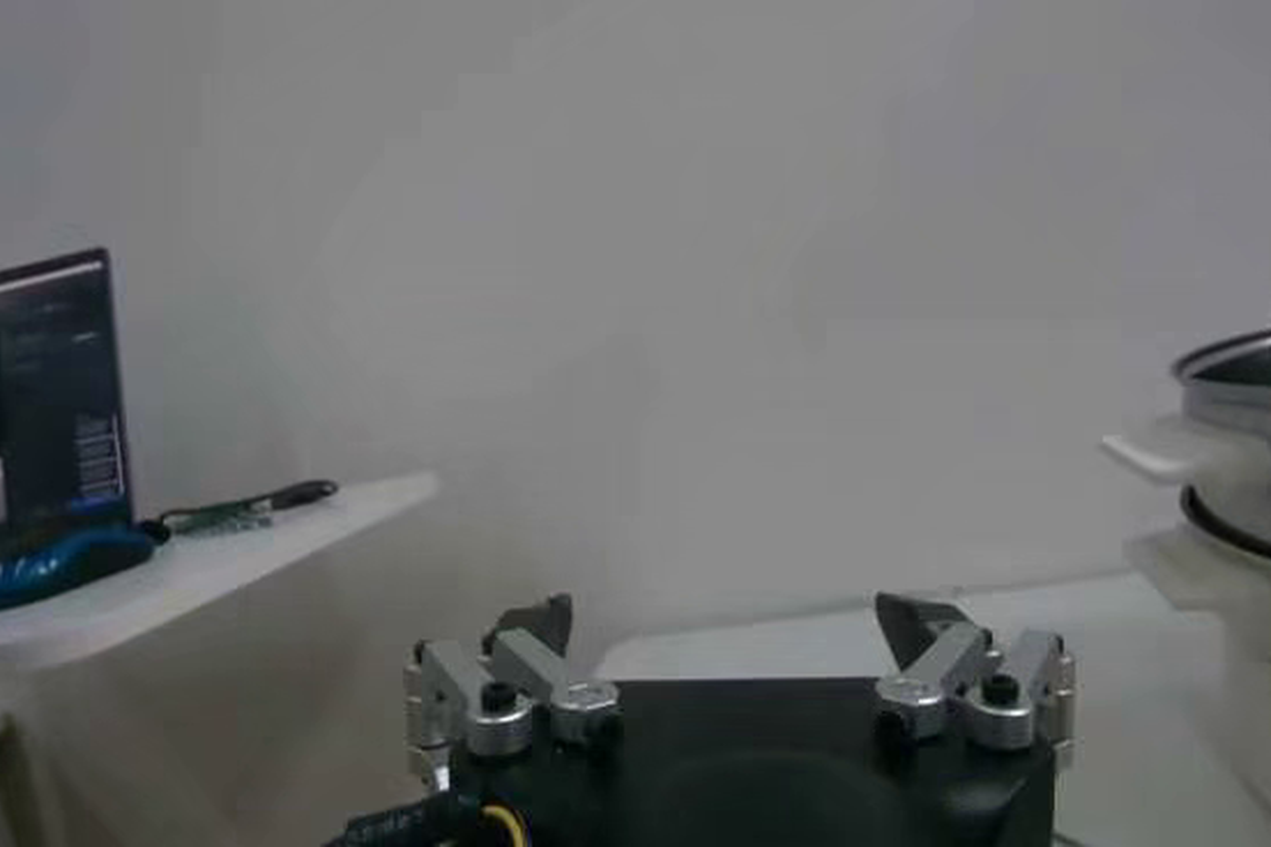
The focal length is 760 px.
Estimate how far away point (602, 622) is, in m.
0.778
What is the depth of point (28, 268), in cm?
66.9
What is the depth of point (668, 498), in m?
0.742
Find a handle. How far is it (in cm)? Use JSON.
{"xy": [1177, 452], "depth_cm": 33.1}
